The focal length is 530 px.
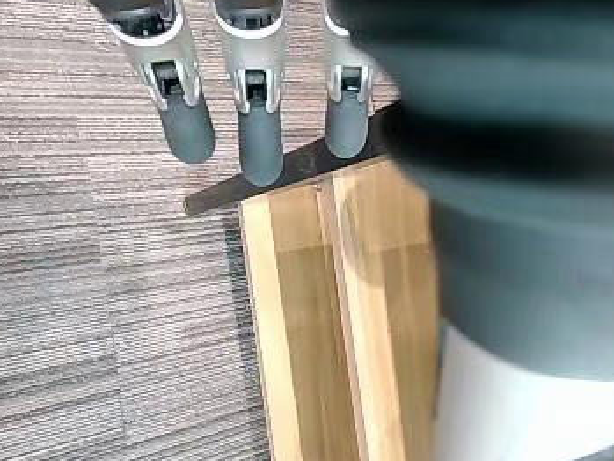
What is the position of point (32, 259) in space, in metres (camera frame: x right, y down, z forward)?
(-0.260, 0.027, 0.491)

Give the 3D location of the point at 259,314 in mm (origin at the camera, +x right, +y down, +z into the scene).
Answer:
(-46, 81, 508)

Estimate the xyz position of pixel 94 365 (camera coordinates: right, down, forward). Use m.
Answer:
(-0.212, 0.134, 0.515)

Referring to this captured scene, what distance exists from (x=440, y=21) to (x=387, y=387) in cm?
32.5

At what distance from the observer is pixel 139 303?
53.9 centimetres

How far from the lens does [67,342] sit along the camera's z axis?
1.651ft

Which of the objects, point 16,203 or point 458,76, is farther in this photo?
point 16,203

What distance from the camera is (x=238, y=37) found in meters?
0.126

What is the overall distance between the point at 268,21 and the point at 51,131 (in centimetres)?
45.3

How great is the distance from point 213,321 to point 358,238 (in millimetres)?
291

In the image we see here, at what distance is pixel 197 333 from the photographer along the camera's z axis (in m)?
0.570

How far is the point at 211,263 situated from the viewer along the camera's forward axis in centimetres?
58.2

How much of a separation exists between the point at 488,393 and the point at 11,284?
0.514 m

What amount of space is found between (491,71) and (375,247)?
29.4 cm

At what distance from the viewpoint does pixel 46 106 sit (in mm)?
503

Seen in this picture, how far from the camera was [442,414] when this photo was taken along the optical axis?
0.232 ft

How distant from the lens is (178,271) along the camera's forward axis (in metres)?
0.561

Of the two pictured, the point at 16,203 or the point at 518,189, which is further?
the point at 16,203

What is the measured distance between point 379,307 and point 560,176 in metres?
0.300

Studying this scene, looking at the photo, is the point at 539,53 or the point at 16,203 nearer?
the point at 539,53

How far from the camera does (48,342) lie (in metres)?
0.494
